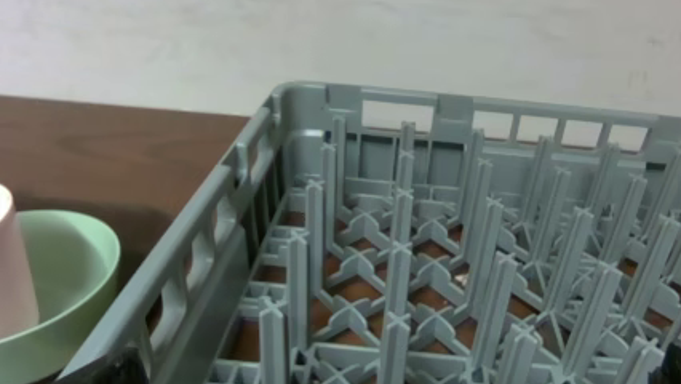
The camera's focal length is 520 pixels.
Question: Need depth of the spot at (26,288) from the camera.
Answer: Estimated at 29.3 cm.

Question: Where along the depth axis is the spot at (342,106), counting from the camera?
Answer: Depth: 45.2 cm.

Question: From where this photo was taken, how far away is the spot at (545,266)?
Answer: Its depth is about 37.5 cm.

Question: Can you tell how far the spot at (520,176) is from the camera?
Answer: I'd estimate 45.1 cm.

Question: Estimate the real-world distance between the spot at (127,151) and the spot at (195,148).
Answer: Around 6.6 cm.

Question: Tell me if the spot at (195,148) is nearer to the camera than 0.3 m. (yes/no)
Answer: No.

